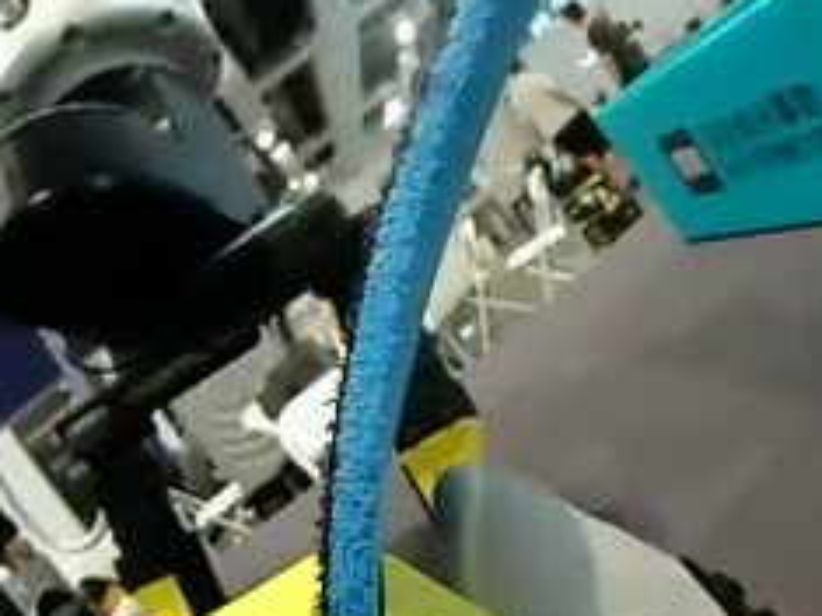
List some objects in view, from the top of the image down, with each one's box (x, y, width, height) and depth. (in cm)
- white chair: [504, 168, 73, 133]; 402.5 cm
- white chair: [241, 368, 102, 112]; 171.3 cm

